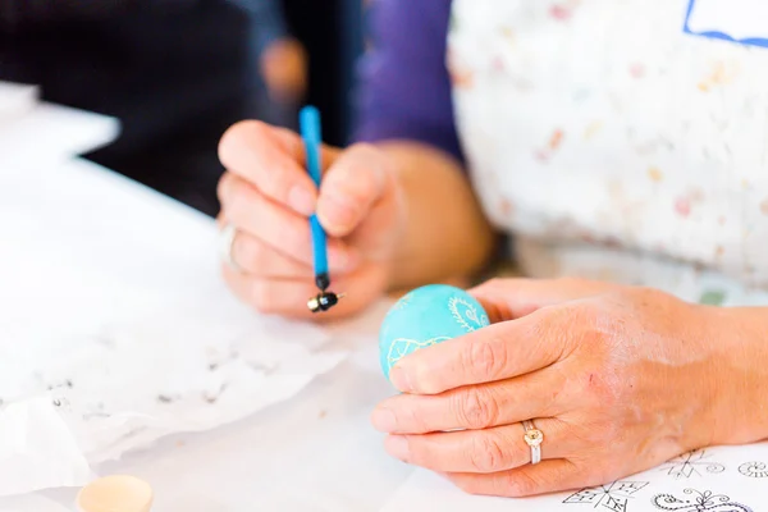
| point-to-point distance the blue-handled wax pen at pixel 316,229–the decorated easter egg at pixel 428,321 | 9.9 cm |
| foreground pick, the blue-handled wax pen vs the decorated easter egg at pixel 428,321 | The decorated easter egg |
